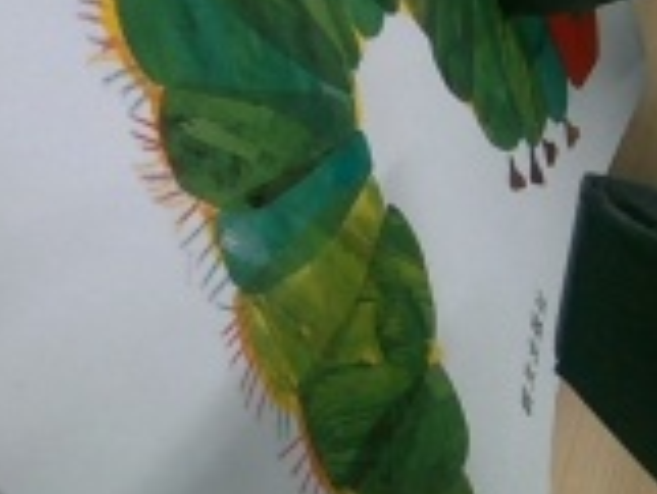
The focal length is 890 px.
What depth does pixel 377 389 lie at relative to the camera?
0.093 metres

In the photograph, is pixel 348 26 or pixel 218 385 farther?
pixel 348 26

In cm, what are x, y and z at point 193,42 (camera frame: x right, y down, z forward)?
(-1.2, -1.8, 7.7)

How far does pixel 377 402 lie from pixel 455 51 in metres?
0.059

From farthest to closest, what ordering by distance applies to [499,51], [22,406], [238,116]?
[499,51] → [238,116] → [22,406]

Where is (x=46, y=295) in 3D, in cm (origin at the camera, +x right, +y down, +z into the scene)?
(-1.9, 0.4, 6.0)

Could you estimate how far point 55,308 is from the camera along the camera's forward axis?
0.060m

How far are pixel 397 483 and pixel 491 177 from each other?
0.054 metres

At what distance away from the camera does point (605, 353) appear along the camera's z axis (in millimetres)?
101

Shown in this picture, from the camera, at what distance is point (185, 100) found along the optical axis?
0.247ft

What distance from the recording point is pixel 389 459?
92 millimetres

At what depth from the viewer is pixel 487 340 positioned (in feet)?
0.377

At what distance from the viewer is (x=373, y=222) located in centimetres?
9.9

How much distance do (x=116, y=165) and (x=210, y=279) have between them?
0.043 feet

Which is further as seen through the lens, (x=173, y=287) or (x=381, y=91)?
(x=381, y=91)

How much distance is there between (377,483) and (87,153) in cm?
4.5

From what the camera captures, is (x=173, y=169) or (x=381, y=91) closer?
(x=173, y=169)

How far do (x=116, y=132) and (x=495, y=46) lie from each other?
9.4 cm

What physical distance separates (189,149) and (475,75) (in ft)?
0.234

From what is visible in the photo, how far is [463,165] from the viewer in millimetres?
122

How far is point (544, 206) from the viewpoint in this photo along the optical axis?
0.149 metres

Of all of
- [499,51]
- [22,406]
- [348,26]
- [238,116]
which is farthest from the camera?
[499,51]

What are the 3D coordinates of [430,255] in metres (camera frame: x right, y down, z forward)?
(0.011, 0.001, 0.108)
